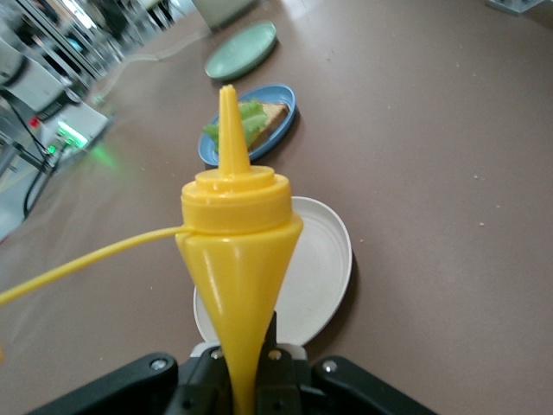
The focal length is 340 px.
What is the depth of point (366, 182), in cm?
40.6
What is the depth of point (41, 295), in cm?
62.3
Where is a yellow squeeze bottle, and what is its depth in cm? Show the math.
Position in the image: (240, 220)
Edge pixels: (176, 235), (288, 264)
Size in the image = sqrt((288 - 176)^2 + (264 - 235)^2) = 116 px
Actual size: about 3.3 cm
Distance from the camera = focal length * actual size / size in the image = 340 * 3.3 / 116 = 9.7 cm
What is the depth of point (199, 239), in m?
0.091
